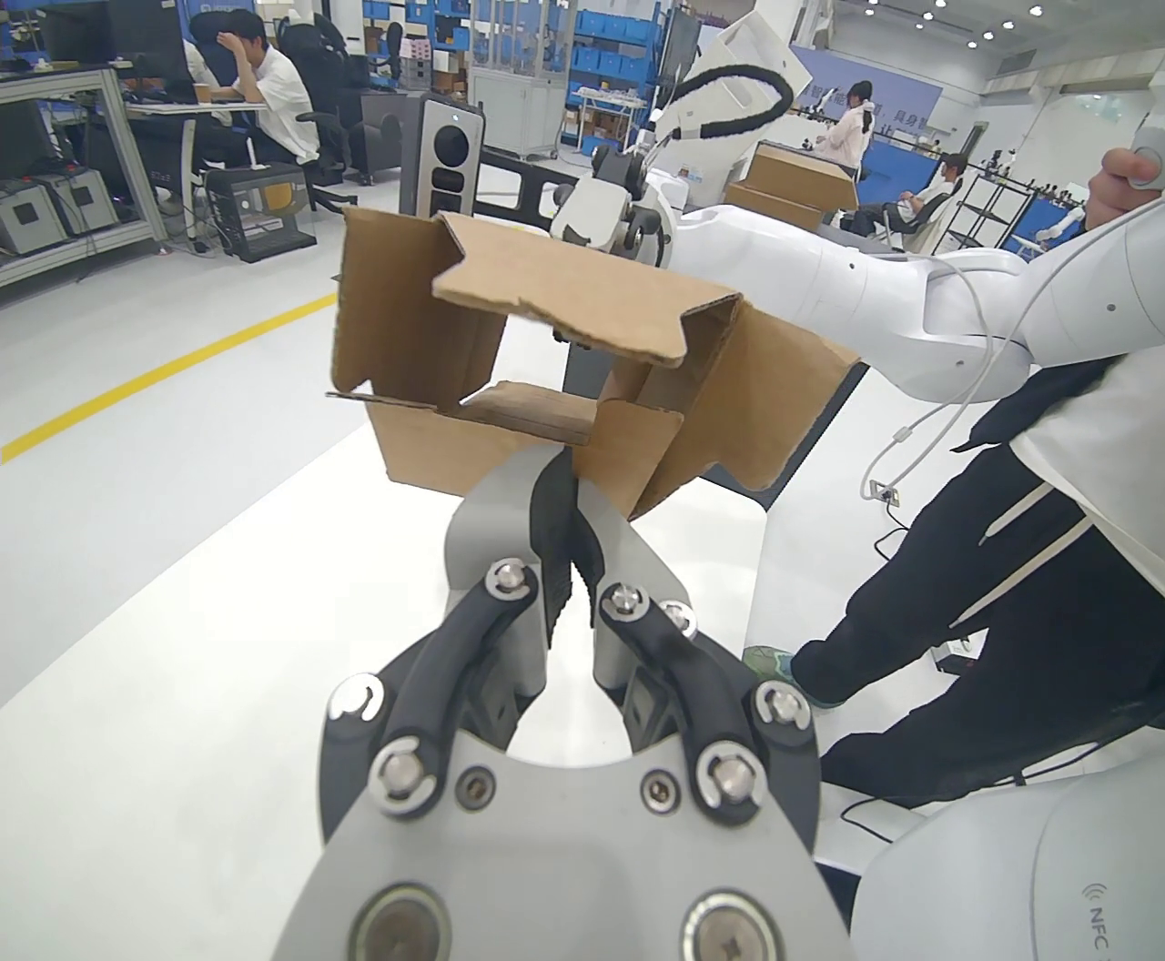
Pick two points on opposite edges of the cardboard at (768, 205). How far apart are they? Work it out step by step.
Actual size: about 21.4 cm
Edge pixels: (725, 191), (820, 222)
Apparent size = sqrt((820 - 725)^2 + (222 - 191)^2) = 100 px
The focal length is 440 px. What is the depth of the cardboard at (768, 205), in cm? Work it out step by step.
Depth = focal length * actual size / apparent size = 440 * 21.4 / 100 = 94.2 cm
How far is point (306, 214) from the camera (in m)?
2.868
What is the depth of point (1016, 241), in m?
4.819
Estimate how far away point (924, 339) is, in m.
0.316
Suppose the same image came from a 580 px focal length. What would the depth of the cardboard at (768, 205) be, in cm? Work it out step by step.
Depth = focal length * actual size / apparent size = 580 * 21.4 / 100 = 124.1 cm
